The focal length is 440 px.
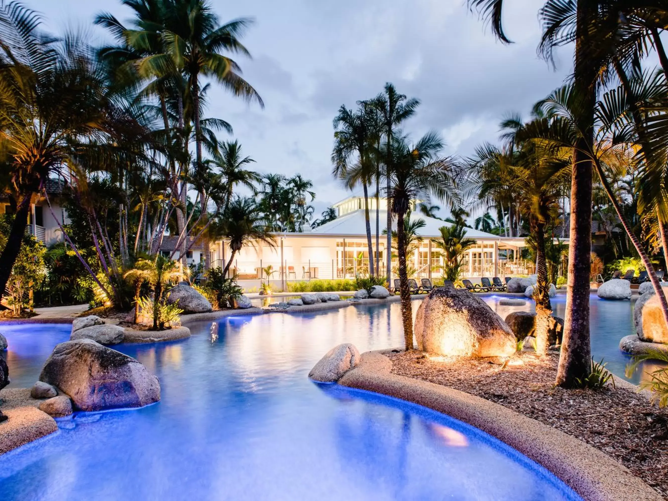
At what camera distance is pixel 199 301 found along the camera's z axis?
50.1 feet

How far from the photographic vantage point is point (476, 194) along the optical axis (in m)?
9.98

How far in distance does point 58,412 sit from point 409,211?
9.50 m

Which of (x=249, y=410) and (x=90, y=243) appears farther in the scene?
(x=90, y=243)

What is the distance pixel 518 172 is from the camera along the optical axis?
8441 millimetres

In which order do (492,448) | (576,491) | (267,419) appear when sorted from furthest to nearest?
(267,419) → (492,448) → (576,491)

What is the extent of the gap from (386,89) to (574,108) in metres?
17.7

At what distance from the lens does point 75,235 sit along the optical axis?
18398mm

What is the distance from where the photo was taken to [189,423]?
19.4ft

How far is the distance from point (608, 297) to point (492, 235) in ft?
29.9

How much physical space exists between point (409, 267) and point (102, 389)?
68.7ft

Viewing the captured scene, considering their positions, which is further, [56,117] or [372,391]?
[372,391]

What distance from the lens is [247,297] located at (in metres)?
17.9

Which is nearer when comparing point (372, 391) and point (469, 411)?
point (469, 411)

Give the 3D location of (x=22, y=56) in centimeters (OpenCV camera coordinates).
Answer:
(-402, -250, 556)

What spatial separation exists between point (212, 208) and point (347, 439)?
1594 cm

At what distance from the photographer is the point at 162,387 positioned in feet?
24.5

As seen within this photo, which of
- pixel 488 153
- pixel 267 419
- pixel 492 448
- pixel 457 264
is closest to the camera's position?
pixel 492 448

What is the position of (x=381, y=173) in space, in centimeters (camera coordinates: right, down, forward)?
(98, -160, 911)

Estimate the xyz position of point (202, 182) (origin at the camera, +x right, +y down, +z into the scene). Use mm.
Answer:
(-5220, -2698, 17247)

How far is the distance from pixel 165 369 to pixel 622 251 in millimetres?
31684

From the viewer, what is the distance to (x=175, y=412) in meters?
6.31

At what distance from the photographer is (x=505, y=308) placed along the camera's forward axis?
17.8 meters
